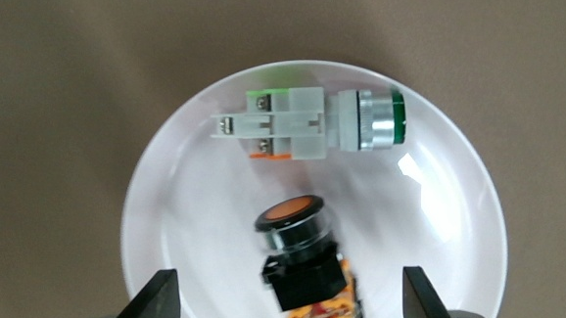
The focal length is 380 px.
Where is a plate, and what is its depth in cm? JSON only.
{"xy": [416, 203], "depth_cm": 18.6}
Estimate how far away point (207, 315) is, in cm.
20.4
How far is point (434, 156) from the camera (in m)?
0.179
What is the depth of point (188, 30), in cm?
19.4
